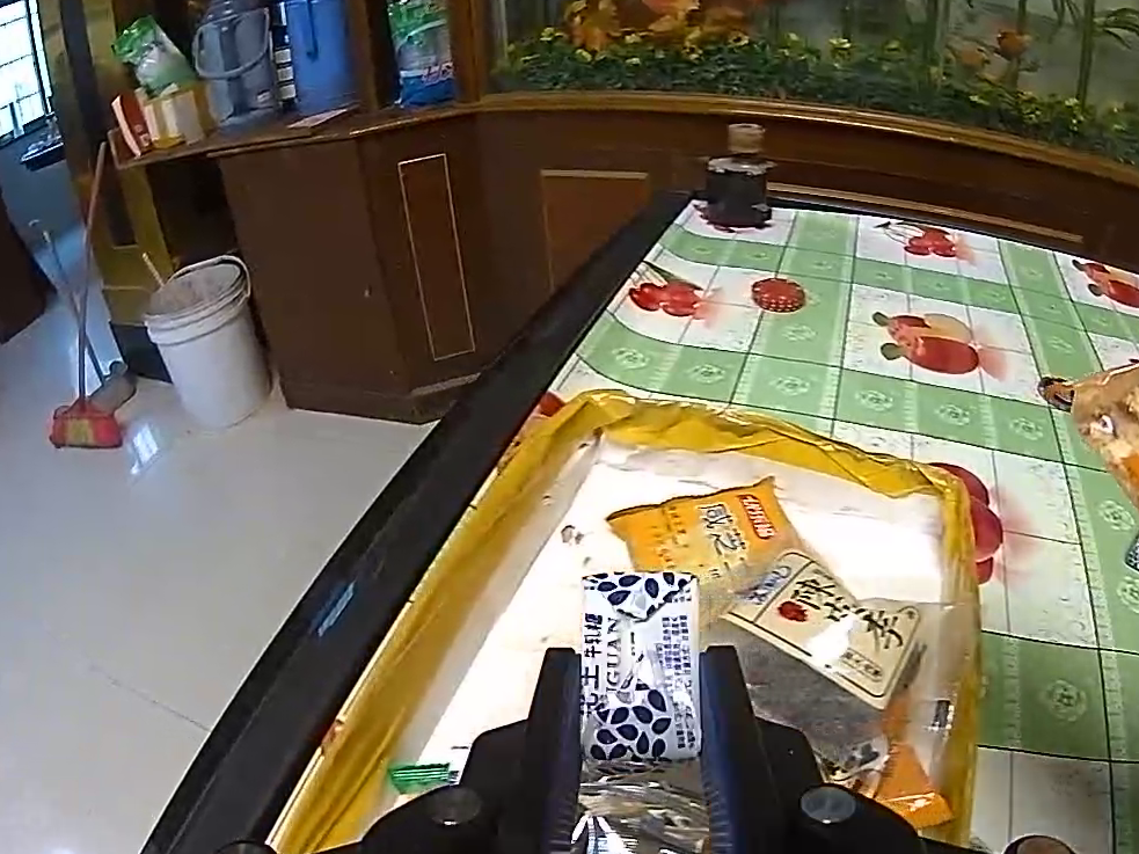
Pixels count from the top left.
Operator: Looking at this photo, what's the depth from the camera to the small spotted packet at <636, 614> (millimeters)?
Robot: 119 millimeters
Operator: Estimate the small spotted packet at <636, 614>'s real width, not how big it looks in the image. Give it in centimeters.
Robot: 2 centimeters
